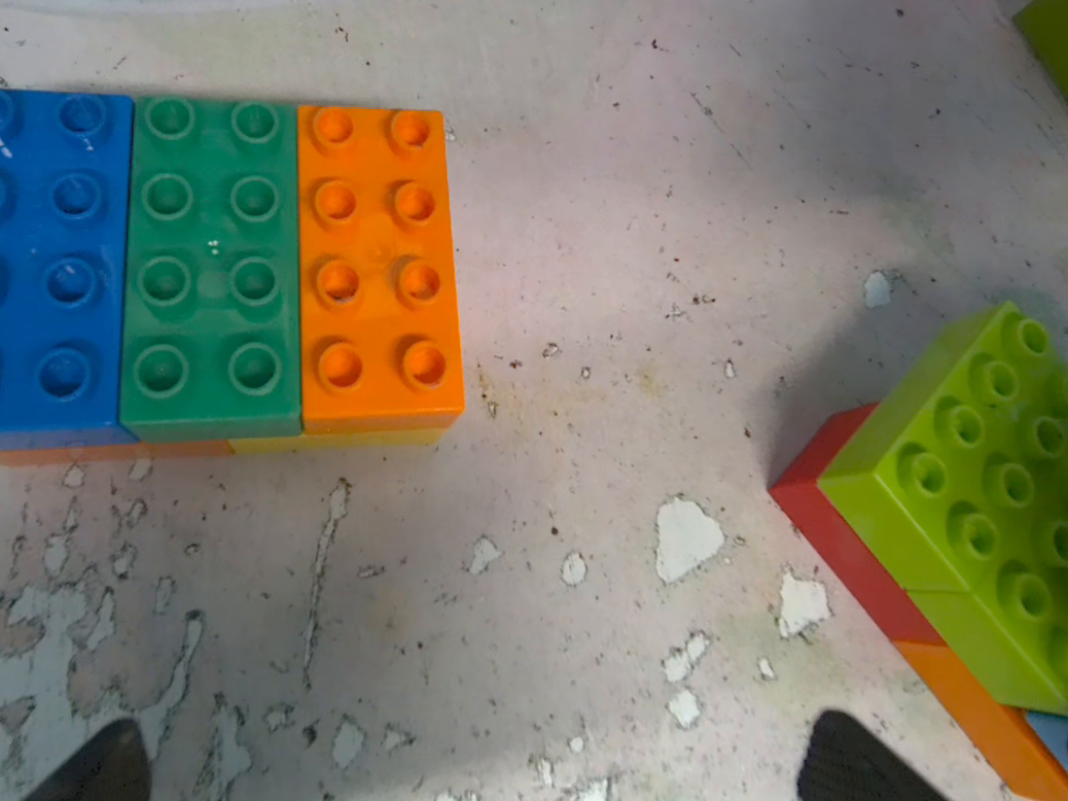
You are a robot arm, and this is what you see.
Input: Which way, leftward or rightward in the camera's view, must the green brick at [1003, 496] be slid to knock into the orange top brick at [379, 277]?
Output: leftward
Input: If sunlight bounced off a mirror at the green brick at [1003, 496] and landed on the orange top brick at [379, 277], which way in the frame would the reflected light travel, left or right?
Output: left
